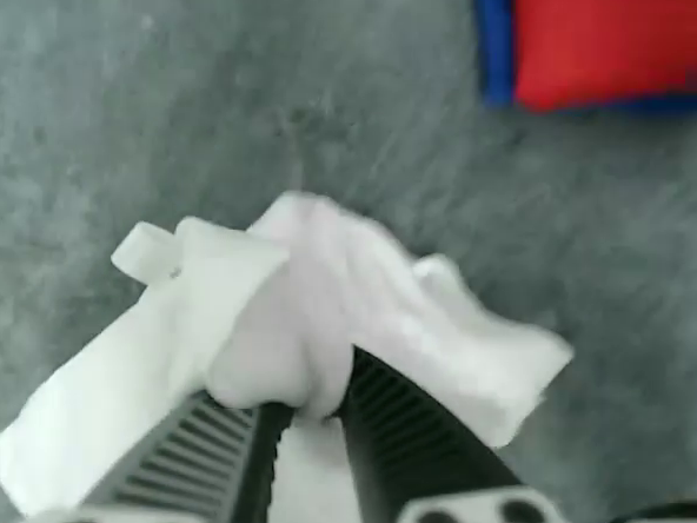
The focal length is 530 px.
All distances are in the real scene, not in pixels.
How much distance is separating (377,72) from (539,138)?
7.2 centimetres

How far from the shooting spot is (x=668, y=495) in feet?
0.727

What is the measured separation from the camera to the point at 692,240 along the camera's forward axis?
0.730 ft

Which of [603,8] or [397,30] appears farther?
[397,30]

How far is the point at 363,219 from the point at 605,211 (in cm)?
10.0

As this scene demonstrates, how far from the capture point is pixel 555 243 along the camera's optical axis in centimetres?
22.1

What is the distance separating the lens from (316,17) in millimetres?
216

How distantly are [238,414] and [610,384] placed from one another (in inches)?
7.07

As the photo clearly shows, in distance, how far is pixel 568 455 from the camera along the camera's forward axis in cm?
22.1

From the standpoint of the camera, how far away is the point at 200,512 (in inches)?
3.00

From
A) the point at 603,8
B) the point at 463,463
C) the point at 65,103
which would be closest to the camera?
the point at 463,463

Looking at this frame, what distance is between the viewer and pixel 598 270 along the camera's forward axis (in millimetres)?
221

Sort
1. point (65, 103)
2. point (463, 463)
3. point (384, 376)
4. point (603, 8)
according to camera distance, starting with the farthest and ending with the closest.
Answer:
point (65, 103), point (603, 8), point (384, 376), point (463, 463)

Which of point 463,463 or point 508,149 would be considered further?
point 508,149

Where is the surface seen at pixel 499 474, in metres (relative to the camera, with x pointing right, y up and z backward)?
(0.024, -0.033, -0.084)

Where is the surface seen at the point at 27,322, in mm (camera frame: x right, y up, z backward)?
(-131, -25, -217)

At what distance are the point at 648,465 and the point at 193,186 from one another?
0.221 m

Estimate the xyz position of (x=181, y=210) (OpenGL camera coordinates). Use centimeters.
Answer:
(-6.8, 2.1, -21.8)

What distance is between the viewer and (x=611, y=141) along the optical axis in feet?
0.725

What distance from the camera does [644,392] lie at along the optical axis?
0.222 m

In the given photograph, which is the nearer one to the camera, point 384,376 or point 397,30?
point 384,376
